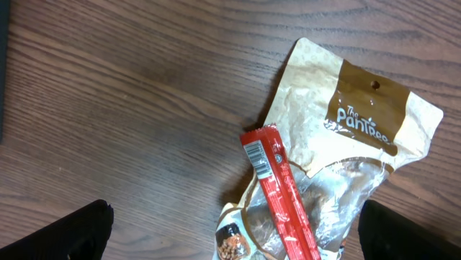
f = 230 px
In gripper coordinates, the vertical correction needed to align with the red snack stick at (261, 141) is 24 mm down.
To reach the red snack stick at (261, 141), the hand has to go right.
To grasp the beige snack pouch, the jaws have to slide right.
